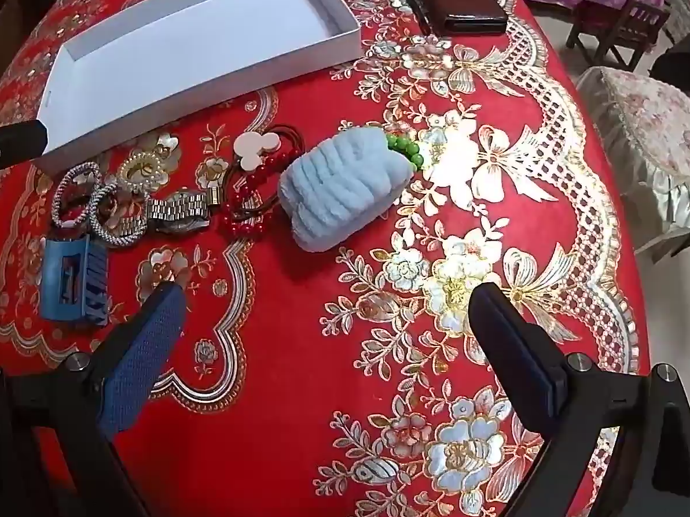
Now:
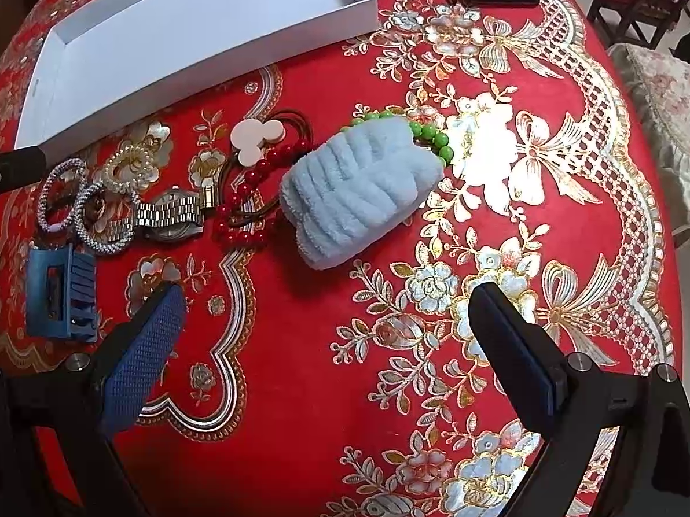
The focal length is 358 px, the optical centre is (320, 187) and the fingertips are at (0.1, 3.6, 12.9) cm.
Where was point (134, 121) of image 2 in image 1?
[144, 132]
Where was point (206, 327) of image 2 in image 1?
[210, 307]
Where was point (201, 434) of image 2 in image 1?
[203, 405]
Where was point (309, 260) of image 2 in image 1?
[303, 242]
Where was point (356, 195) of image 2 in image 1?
[341, 186]
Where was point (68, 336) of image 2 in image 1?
[81, 317]
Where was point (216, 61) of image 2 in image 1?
[220, 81]
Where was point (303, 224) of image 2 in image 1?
[298, 212]
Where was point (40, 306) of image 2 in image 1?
[53, 292]
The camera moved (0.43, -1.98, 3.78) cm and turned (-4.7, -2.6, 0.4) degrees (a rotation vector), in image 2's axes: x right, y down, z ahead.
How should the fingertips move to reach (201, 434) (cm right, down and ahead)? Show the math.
Same point in image 1: (203, 405)
Lens distortion: too large to triangulate
Depth by eye ~ 15.9 cm
Right of the camera ~ -6.7 cm
Down from the camera ~ 14.0 cm
From the fingertips = (right, down, depth) - fingertips = (-6.7, 14.0, 15.9) - (0.1, 3.6, 12.9) = (-6.8, 10.4, 3.0) cm
Would closing now pinch that exact spot? no
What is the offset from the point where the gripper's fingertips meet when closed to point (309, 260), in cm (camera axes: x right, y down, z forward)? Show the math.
Same point in image 1: (303, 242)
Lens distortion: small
Without the rotation = (303, 242) rotated by (4.7, 2.6, -0.4) degrees = (320, 212)
Parallax in y = 212 - 260 = -48 px
Pixels from centre = 212 - 187 = 25 px
Depth = (focal length * move down - pixels from centre * move ahead) / parallax = (358 * (-1.98) - 25 * 3.78) / (-48) = (-708.84 - 94.5) / (-48) = -803.34 / (-48) = 16.7 cm
Right of the camera = (x - centre x) * depth / focal length = (309 - 320) * 16.7 / 358 = -0.5 cm
Down from the camera = (y - centre y) * depth / focal length = (260 - 187) * 16.7 / 358 = 3.4 cm
From the fingertips = (right, down, depth) - fingertips = (-0.5, 3.4, 16.7) - (0.1, 3.6, 12.9) = (-0.6, -0.2, 3.8) cm
Would closing now pinch that exact spot? no
